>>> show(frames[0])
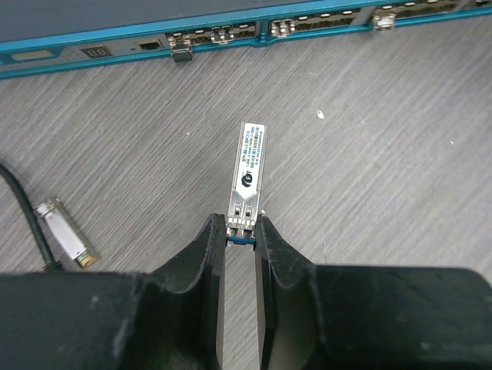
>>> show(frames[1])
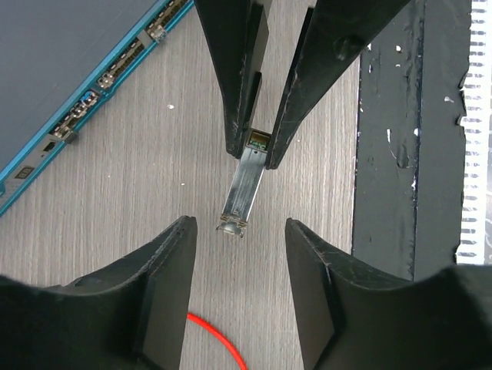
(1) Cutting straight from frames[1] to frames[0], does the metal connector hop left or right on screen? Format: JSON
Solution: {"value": "left"}
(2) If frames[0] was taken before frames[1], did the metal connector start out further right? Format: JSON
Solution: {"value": "no"}
